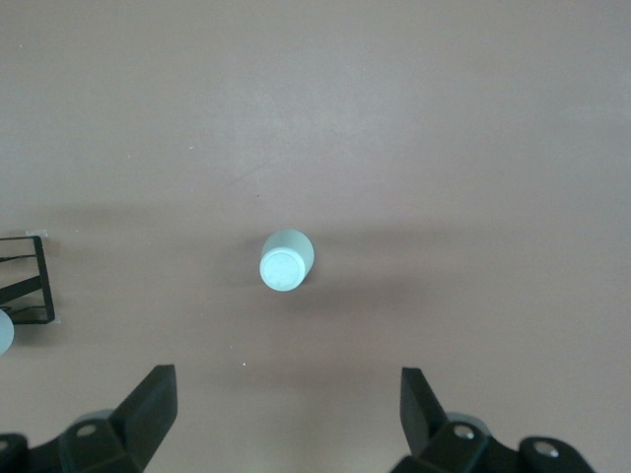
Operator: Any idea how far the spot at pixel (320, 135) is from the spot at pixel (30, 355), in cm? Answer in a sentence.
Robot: The real-world distance between the spot at pixel (320, 135) and the spot at pixel (30, 355) is approximately 55.2 centimetres.
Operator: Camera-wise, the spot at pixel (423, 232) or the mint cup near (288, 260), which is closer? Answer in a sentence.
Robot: Out of the spot at pixel (423, 232) and the mint cup near (288, 260), closest to the camera is the mint cup near (288, 260).
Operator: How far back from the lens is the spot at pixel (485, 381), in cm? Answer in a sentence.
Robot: Looking through the camera, the spot at pixel (485, 381) is about 57.9 centimetres away.
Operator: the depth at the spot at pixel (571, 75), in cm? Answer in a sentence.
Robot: From the viewpoint of this photo, the spot at pixel (571, 75) is 50.3 centimetres away.
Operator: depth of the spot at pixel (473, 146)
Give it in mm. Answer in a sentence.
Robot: In camera coordinates, the spot at pixel (473, 146) has a depth of 520 millimetres.
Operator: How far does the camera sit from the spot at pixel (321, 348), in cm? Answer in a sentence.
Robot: The distance from the camera to the spot at pixel (321, 348) is 57.3 centimetres.
